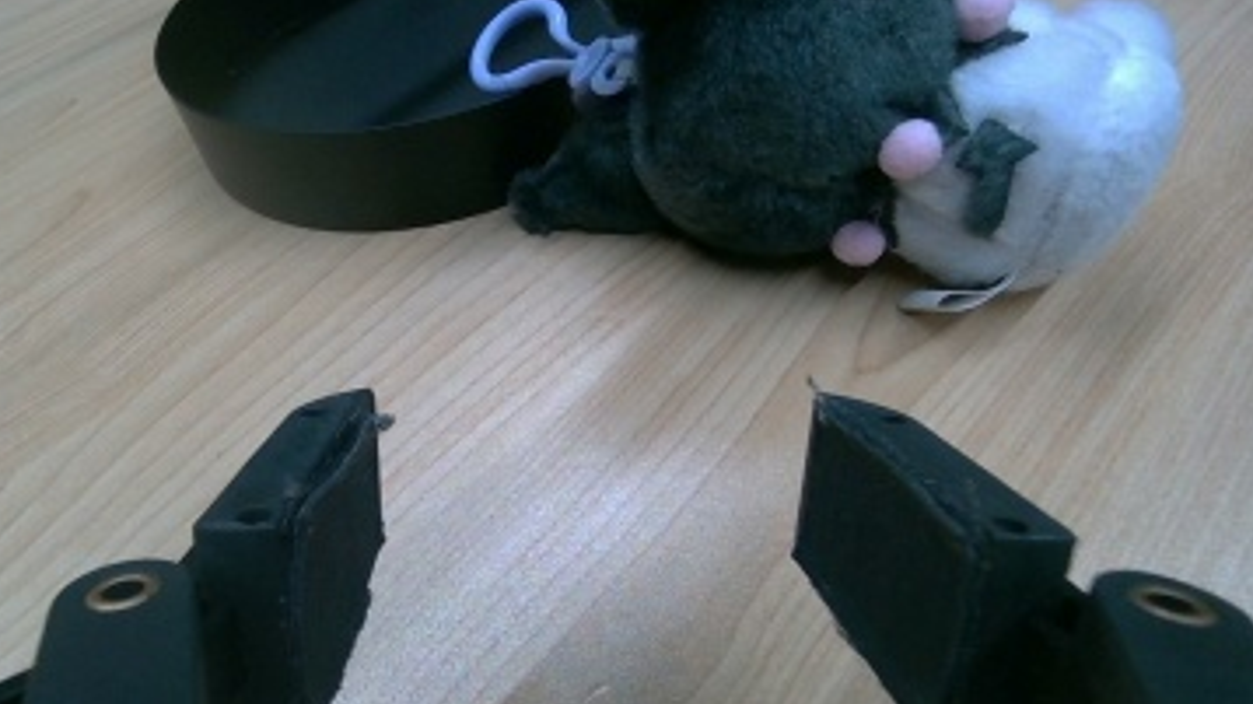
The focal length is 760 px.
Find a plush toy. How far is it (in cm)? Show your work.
Position in the image: (855, 117)
Edges: (599, 97), (1157, 172)
Apparent size = √((1157 − 599)² + (172 − 97)²) = 563 px
Actual size ≈ 10.6 cm
Depth = focal length × actual size ÷ apparent size = 760 × 10.6 ÷ 563 = 14.3 cm
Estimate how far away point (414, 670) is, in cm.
13.3
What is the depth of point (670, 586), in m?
0.136
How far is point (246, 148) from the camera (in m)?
0.199
